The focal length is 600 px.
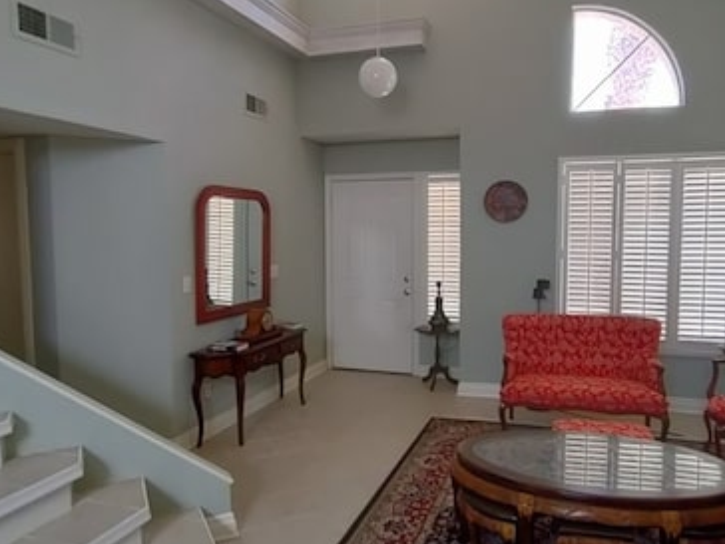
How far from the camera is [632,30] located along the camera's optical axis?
490 centimetres

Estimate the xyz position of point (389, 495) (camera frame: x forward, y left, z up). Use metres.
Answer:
(3.43, -0.16, -1.28)

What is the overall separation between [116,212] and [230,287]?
1.06 metres

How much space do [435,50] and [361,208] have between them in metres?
1.76

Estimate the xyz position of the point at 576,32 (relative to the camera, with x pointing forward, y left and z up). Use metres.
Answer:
(5.01, -1.83, 2.04)

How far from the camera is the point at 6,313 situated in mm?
4841

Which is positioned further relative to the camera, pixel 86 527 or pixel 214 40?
pixel 214 40

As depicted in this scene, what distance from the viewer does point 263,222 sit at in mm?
5211

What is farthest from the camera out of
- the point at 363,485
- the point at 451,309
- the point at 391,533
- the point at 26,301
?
the point at 451,309

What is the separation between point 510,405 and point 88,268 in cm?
311

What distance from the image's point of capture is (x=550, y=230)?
202 inches

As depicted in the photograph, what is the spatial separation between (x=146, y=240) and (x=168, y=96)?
97cm

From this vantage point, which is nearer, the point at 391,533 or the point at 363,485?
the point at 391,533

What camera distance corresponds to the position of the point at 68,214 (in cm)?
424

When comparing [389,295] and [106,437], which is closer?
[106,437]

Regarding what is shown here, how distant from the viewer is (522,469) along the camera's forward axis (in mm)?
2669

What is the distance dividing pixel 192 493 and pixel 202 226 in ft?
6.66

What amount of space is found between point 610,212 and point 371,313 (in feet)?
8.56

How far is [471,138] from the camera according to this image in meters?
5.29

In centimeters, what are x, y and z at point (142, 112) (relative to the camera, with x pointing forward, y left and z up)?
(383, 138, 100)

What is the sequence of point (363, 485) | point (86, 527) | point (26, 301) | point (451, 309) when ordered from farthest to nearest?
point (451, 309), point (26, 301), point (363, 485), point (86, 527)

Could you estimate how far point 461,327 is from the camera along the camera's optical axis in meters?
5.50

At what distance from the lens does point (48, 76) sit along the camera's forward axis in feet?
10.5
